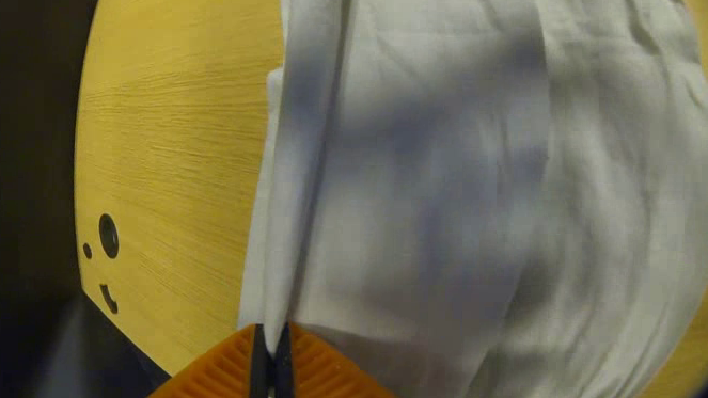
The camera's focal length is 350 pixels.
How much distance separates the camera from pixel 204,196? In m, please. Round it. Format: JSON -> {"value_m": 0.22}
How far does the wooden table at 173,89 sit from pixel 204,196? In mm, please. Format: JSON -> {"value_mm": 104}
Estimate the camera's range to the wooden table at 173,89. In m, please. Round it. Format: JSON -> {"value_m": 0.23}
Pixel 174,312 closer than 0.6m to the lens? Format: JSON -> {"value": true}
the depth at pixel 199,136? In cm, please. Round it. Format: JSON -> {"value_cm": 21}
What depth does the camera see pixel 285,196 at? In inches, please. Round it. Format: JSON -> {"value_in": 5}
